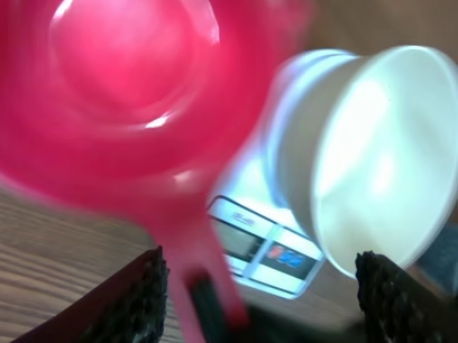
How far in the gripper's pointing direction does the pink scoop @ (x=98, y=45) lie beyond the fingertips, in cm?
13.2 centimeters.
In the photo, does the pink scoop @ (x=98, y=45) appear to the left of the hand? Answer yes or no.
Yes.
